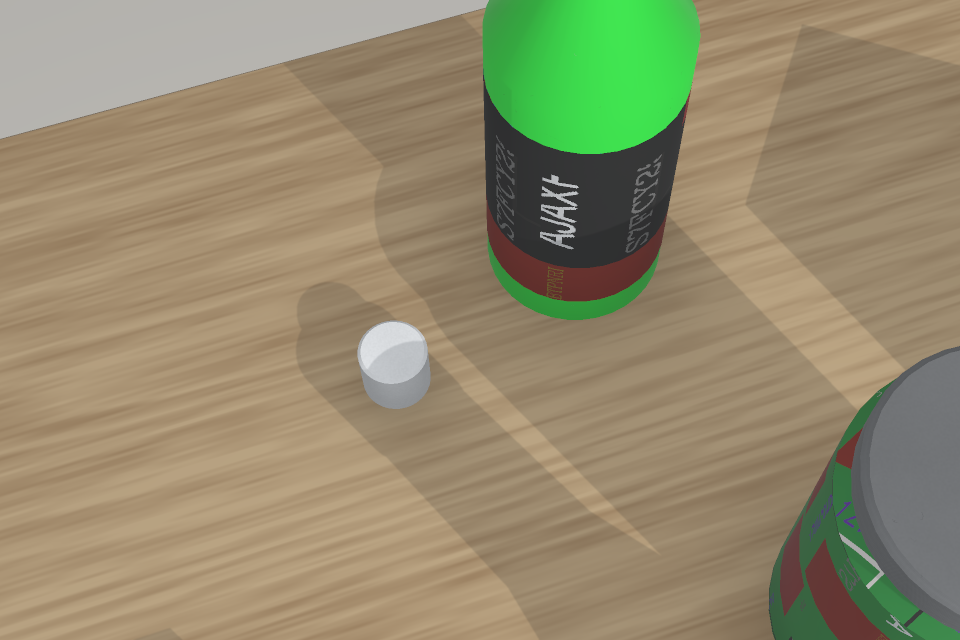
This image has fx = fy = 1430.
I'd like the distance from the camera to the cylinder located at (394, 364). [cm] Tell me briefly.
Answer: The cylinder located at (394, 364) appears at a camera distance of 50.4 centimeters.
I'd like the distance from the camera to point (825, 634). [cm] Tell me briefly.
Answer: Point (825, 634) appears at a camera distance of 42.2 centimeters.
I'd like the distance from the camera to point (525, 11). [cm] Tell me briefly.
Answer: Point (525, 11) appears at a camera distance of 41.5 centimeters.
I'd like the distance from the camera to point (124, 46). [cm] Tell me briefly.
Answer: Point (124, 46) appears at a camera distance of 178.4 centimeters.
